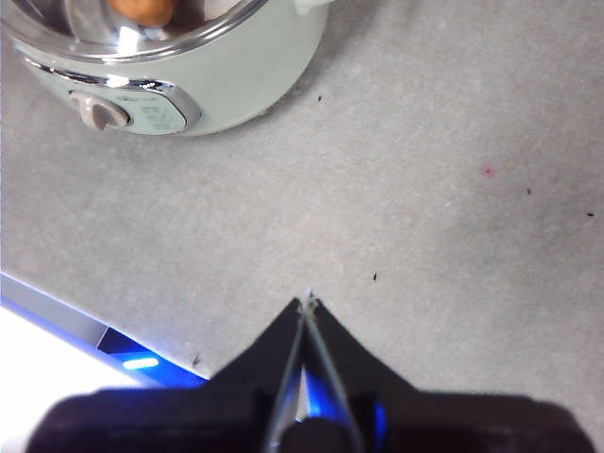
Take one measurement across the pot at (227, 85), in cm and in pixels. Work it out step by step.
True span ≈ 19.7 cm
Edges: (27, 68), (305, 68)
Span in pixels = 305 - 27 = 278 px
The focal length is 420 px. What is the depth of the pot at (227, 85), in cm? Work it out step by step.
Distance = focal length × true span / span in pixels = 420 × 19.7 / 278 = 29.8 cm
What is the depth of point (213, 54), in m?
0.265
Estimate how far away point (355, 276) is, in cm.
36.3
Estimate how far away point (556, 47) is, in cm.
38.7
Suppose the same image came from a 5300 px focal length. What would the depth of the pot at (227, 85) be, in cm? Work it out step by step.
Distance = focal length × true span / span in pixels = 5300 × 19.7 / 278 = 375.6 cm
